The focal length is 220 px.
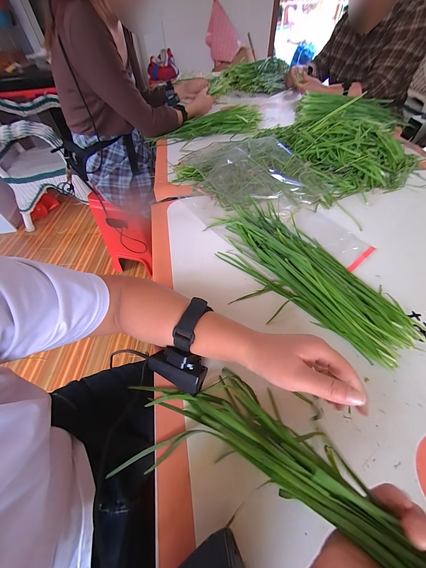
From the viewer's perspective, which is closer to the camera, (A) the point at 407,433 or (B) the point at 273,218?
(A) the point at 407,433

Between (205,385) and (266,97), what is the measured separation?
3.937 feet

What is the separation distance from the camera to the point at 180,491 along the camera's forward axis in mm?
222

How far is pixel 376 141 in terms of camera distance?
0.515m

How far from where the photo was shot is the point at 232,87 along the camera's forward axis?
3.343ft

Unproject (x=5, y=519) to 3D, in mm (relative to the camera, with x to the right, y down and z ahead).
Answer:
(-173, 196, 182)

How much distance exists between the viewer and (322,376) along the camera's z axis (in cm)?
19.3

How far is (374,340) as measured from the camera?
281 mm

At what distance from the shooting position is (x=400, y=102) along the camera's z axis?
99.6 centimetres

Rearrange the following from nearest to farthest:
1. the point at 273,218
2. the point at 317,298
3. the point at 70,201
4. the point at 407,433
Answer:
the point at 407,433 < the point at 317,298 < the point at 273,218 < the point at 70,201

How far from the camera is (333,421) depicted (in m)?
0.251

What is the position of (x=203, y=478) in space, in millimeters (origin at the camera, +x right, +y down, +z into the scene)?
(-10, 201, 227)

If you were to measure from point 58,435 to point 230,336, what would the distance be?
0.255 meters

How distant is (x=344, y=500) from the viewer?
163mm

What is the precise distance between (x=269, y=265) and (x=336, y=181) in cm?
31.7

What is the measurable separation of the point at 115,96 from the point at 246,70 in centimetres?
64.8

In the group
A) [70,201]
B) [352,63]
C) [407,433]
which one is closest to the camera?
[407,433]

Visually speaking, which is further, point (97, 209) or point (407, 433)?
point (97, 209)

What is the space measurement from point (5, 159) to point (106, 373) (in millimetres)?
1748

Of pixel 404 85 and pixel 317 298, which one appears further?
pixel 404 85

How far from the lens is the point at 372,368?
283mm

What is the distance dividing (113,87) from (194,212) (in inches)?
19.38

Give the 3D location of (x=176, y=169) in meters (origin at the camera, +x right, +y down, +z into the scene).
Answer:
(-0.101, -0.320, 0.614)
